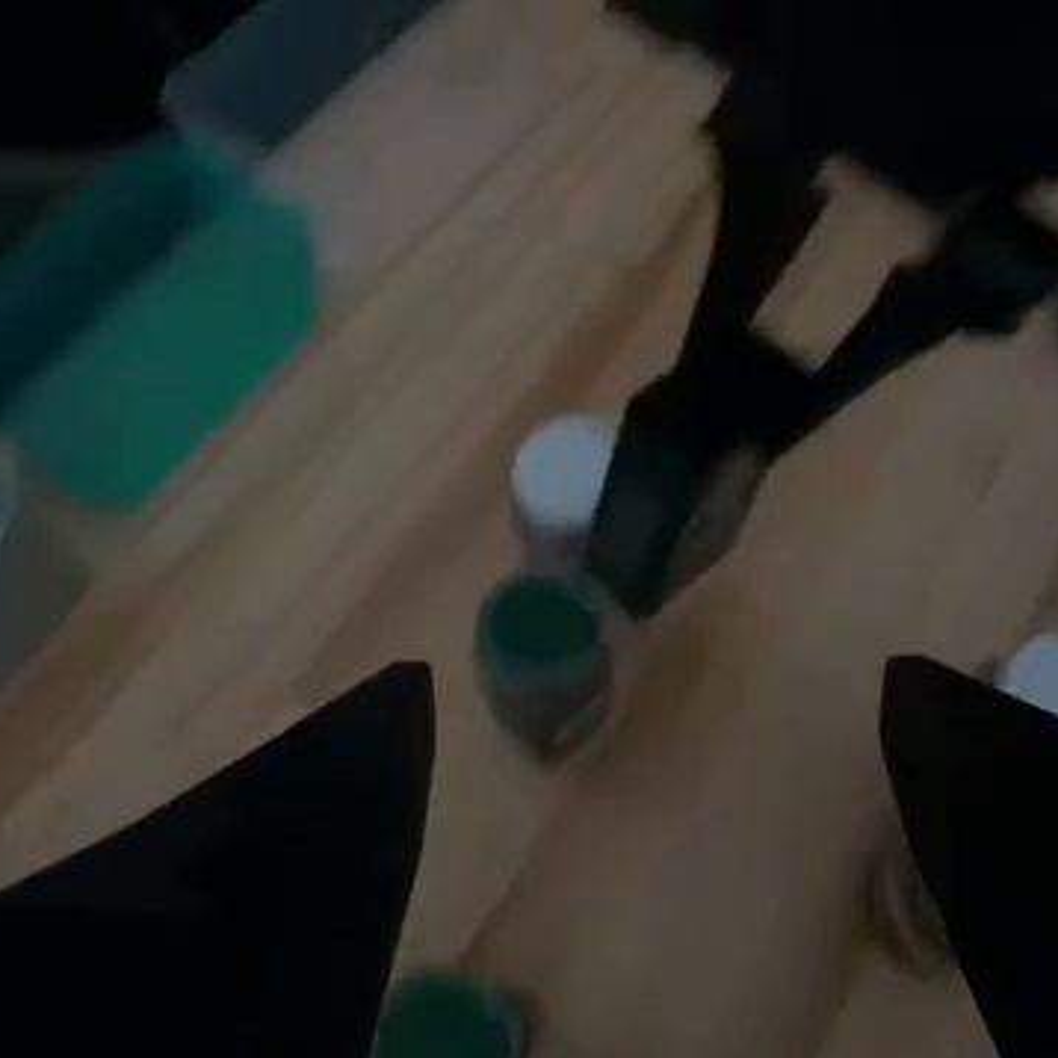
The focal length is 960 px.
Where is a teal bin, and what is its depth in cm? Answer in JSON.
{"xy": [131, 323], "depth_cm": 55.2}
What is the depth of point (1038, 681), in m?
0.333
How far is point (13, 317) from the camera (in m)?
0.507
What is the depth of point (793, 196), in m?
0.259
